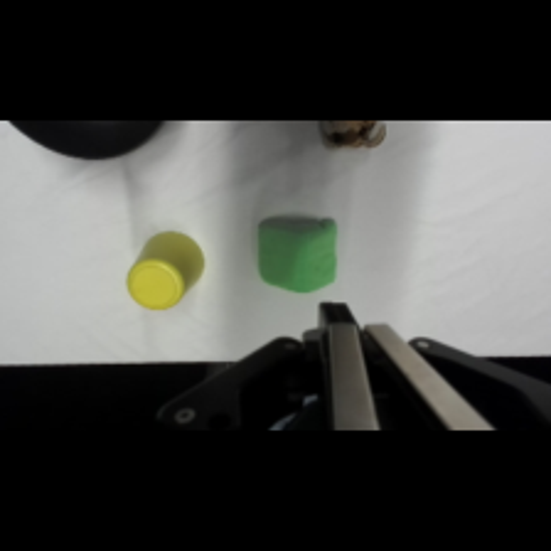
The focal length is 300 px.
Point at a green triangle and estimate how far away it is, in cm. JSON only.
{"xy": [296, 252], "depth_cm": 35.1}
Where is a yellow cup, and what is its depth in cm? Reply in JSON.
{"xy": [163, 271], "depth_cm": 30.8}
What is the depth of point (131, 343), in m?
0.422
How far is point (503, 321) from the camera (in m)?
0.456
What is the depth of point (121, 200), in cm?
35.4
